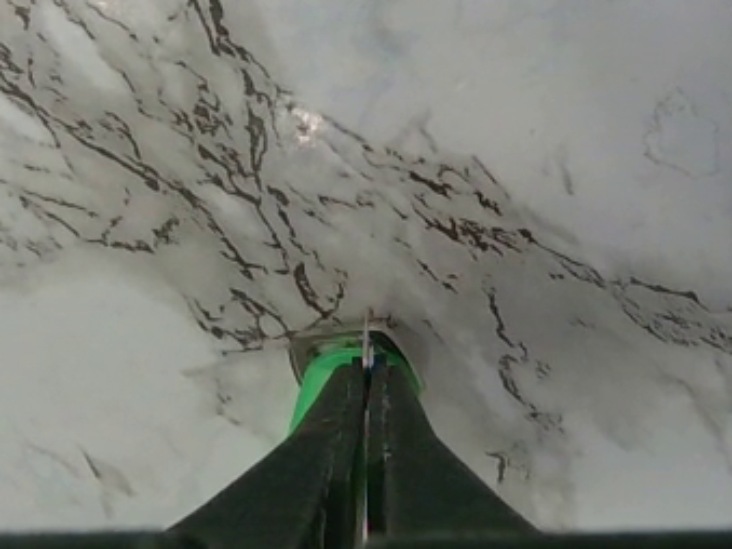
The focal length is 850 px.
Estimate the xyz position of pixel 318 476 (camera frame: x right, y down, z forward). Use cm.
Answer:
(-0.5, 2.3, 9.5)

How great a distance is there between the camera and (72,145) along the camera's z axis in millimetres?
150

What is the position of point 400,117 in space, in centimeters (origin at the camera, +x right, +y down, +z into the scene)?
(0.6, -2.6, 14.0)

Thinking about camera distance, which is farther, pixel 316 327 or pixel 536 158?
pixel 316 327

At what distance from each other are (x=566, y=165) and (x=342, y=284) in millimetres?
46

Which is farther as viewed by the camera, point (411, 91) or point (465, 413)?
point (465, 413)

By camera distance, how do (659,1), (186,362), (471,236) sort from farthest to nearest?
(186,362) > (471,236) > (659,1)

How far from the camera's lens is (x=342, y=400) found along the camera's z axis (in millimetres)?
125

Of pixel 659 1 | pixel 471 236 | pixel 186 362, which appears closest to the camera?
pixel 659 1

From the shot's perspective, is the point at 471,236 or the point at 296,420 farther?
the point at 296,420

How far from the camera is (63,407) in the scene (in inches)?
7.05

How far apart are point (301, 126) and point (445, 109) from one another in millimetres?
24

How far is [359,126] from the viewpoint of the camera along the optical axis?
0.465 feet

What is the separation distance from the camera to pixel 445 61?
13.5 centimetres

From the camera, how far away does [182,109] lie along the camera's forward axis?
5.68 inches

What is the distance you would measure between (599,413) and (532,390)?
14 mm

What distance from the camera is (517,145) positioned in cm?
14.0

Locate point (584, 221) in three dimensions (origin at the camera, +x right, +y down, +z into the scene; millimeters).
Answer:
(38, -9, 145)

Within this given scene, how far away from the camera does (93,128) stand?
0.148 metres

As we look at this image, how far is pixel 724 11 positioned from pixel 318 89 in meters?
0.065

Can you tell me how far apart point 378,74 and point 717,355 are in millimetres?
81

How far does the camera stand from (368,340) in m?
0.159
